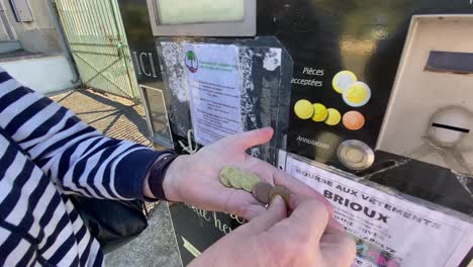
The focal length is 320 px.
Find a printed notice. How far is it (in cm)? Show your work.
Pixel: (213, 90)
Opposite edges: (209, 45), (217, 140)
Apparent size = √((217 − 209)² + (140 − 45)²) = 95 px
Actual size ≈ 14.0 cm
Distance from the camera = focal length × actual size ÷ apparent size = 320 × 14.0 ÷ 95 = 47.2 cm
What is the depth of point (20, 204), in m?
0.328
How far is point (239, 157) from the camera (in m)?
0.407
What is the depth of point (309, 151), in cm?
40.3
